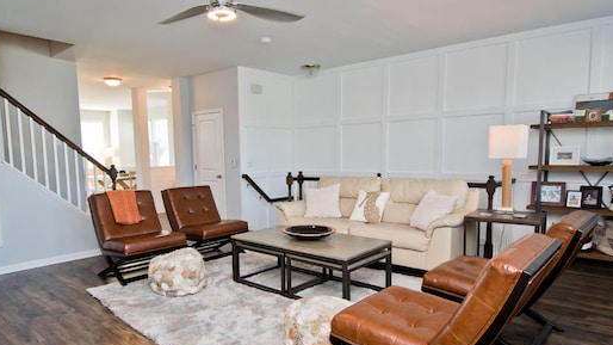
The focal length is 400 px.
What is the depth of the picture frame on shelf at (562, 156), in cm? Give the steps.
Edges: (549, 155), (580, 156)
Actual size ≈ 34.6 cm
Size in the image = √((580 − 549)² + (156 − 155)²) = 31 px
Depth = focal length × actual size ÷ size in the image = 400 × 34.6 ÷ 31 = 446.5 cm
